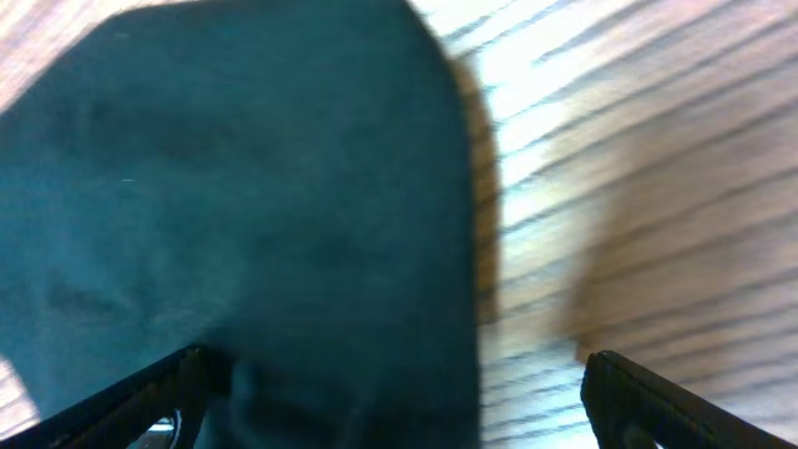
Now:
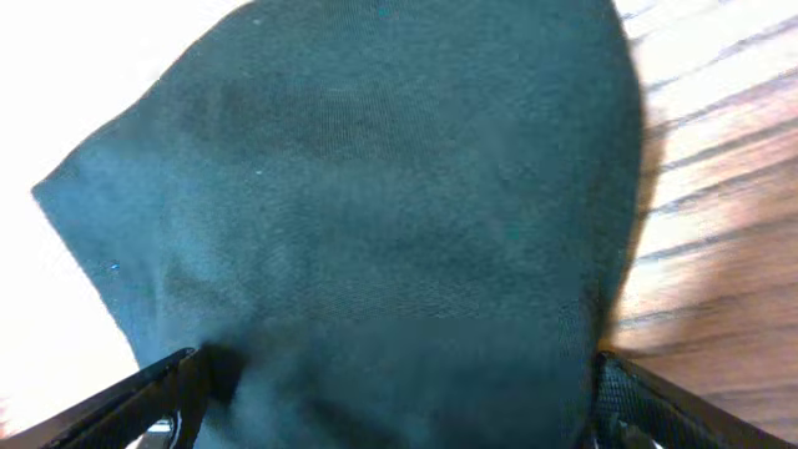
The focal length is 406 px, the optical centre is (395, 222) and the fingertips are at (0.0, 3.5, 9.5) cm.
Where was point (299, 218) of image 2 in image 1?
[173, 223]
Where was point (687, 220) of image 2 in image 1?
[535, 193]
